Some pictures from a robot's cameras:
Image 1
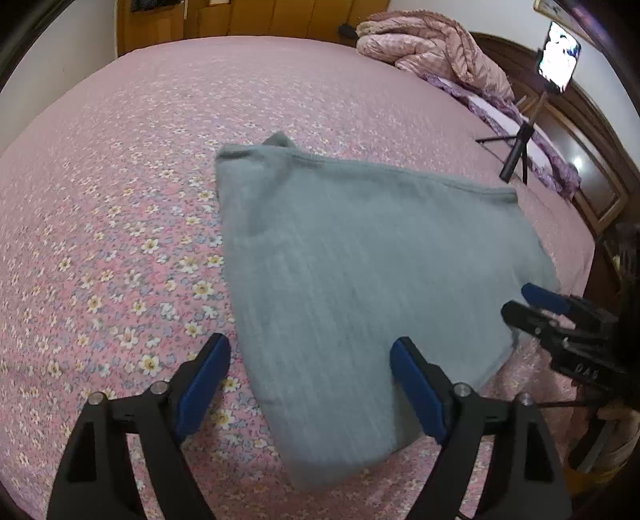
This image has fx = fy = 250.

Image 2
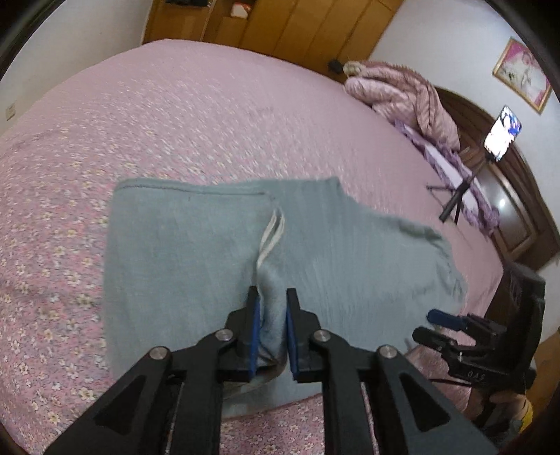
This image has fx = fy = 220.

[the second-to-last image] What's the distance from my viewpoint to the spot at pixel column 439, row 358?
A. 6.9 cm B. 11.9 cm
B
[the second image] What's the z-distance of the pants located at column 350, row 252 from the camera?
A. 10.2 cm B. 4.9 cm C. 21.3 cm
C
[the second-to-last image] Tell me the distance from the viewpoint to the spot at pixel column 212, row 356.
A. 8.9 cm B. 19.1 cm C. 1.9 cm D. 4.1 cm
A
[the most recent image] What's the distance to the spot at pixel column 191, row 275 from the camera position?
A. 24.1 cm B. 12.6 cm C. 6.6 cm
B
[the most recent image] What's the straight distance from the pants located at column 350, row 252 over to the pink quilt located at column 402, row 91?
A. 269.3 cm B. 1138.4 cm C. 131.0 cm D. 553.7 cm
C
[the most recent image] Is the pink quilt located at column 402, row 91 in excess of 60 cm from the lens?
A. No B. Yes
B
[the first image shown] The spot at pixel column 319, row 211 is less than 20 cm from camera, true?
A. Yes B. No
A
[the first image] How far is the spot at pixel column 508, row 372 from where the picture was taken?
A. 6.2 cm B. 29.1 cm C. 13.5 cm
C
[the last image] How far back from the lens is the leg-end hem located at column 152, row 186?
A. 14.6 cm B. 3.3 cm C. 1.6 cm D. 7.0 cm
A
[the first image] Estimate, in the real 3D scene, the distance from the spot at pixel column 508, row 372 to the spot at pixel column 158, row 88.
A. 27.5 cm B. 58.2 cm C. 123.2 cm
B
